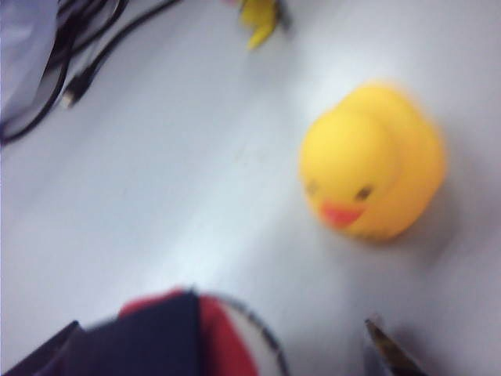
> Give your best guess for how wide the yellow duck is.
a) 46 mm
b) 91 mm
a
